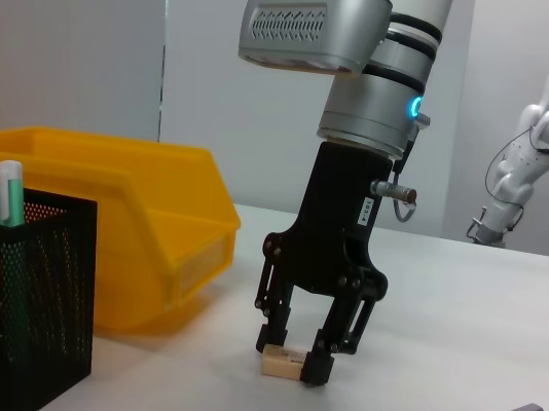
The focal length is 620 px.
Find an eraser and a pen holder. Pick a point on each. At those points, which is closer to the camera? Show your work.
Eraser: at (285, 362), depth ≈ 40.3 cm
Pen holder: at (3, 298), depth ≈ 32.2 cm
Depths: 32.2 < 40.3
Answer: pen holder
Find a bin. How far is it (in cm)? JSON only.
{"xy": [147, 215], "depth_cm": 41.8}
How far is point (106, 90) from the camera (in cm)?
76.7
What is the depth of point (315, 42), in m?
0.33
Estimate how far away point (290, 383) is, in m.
0.40
